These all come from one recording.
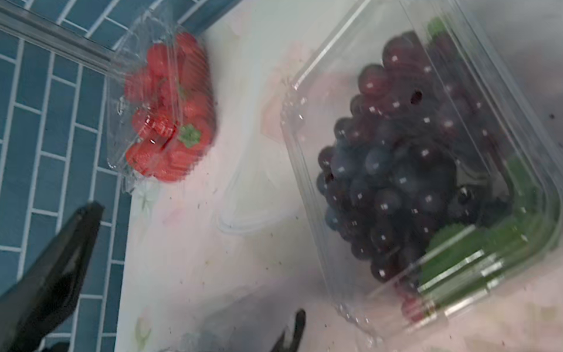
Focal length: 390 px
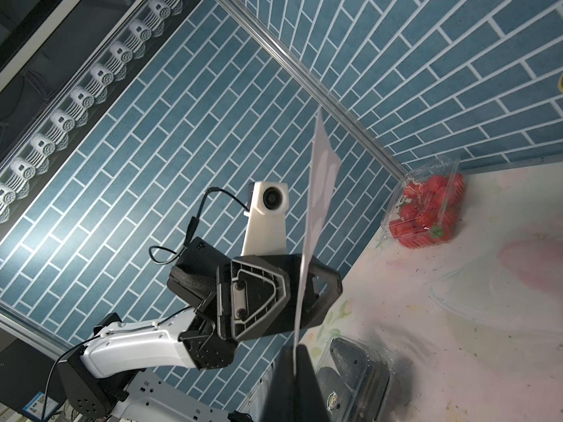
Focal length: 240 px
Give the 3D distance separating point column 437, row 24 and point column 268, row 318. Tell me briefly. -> Roughly 51.0 centimeters in a straight line.
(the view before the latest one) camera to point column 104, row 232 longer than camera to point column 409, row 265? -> yes
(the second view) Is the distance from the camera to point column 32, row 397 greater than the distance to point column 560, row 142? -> yes
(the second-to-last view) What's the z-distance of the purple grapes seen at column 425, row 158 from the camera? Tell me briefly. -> The purple grapes seen at column 425, row 158 sits about 21.4 centimeters away.
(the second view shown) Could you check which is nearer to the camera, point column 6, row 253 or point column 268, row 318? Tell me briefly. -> That would be point column 268, row 318.
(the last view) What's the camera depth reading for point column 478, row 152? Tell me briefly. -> Its depth is about 54.0 centimeters.
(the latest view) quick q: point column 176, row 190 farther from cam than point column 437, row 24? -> yes
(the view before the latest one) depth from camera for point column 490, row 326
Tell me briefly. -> 23.1 centimeters.
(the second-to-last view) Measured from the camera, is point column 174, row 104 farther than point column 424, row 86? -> yes
